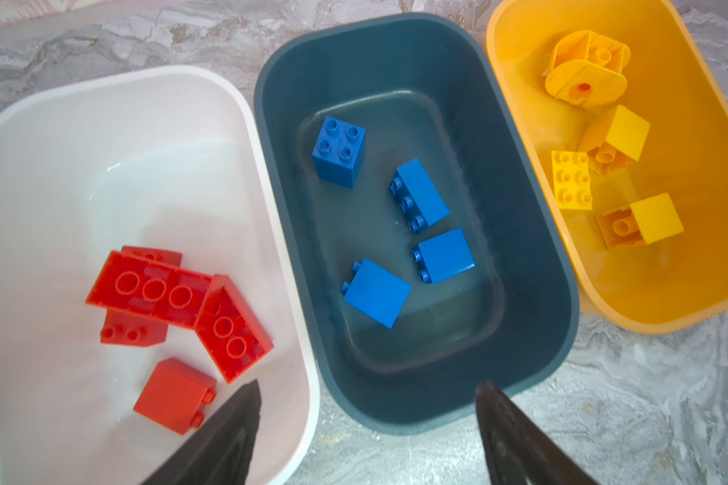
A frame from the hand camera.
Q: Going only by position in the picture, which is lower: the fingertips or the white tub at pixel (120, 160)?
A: The fingertips are lower in the picture.
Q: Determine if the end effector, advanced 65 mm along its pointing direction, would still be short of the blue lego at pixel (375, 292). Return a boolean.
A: true
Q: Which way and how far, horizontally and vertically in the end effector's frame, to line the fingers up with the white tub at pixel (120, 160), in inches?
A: In the tool frame, pointing the fingers straight at the white tub at pixel (120, 160) calls for a shift of 7.6 in left and 1.7 in up.
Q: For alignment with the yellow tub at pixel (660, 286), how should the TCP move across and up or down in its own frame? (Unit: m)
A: The sideways and vertical offset from the gripper's axis to the yellow tub at pixel (660, 286) is 0.241 m right and 0.044 m down.
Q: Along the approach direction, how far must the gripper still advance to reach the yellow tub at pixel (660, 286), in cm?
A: That'd be 11.9 cm.
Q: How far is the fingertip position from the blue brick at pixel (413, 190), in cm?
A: approx 14.5 cm
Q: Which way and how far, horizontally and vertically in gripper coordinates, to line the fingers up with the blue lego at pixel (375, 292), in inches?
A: The alignment correction needed for the blue lego at pixel (375, 292) in the gripper's own frame is 0.3 in right and 1.2 in down.
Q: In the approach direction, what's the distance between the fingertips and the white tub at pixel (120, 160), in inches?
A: 6.4 in forward.
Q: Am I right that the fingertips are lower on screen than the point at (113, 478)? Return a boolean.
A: False.
